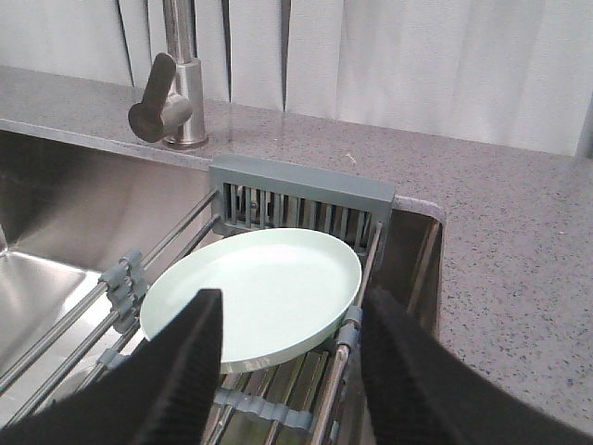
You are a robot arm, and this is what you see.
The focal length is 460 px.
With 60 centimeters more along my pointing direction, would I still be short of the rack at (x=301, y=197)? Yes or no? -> no
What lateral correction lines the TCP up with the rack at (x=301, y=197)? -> Looks like 1.2 centimeters to the right.
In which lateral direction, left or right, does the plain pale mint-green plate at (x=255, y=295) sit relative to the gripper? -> From what I can see, left.
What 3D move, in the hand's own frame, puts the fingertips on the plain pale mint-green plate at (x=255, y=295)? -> Move 3.0 centimeters to the left, 14.5 centimeters down and 24.2 centimeters forward.
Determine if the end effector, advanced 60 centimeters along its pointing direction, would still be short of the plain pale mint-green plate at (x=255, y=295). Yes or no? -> no
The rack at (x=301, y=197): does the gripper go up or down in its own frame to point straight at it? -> To aim directly at the rack at (x=301, y=197), the end effector must shift, in its own frame, down.
